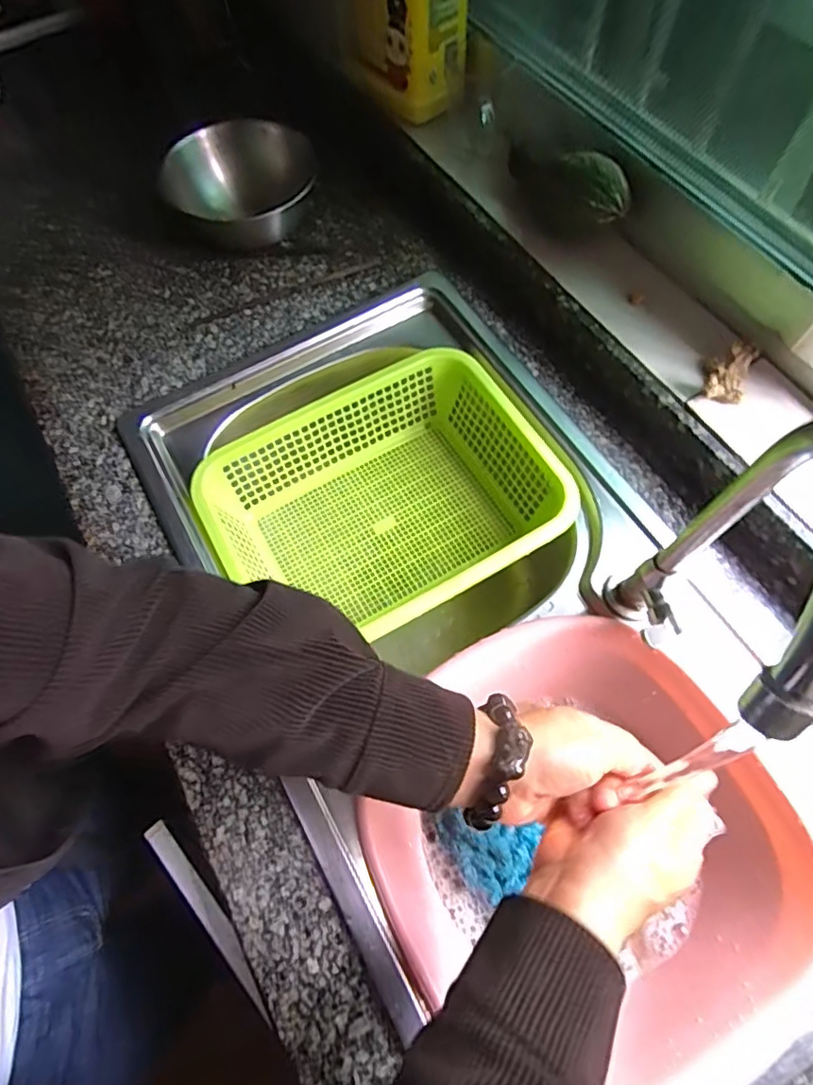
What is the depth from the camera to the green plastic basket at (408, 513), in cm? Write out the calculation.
Edge pixels: (232, 580), (527, 418)
Real size across the line of sight ≈ 36.2 cm
Size in pixels = √((527 - 232)² + (580 - 418)²) = 337 px
Focal length ≈ 560 px
Distance from the camera = focal length · real size / size in pixels = 560 · 36.2 / 337 = 60.2 cm
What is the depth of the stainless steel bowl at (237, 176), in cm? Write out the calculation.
Edge pixels: (158, 180), (316, 180)
Real size across the line of sight ≈ 19.3 cm
Size in pixels = 316 - 158 = 158 px
Distance from the camera = focal length · real size / size in pixels = 560 · 19.3 / 158 = 68.4 cm
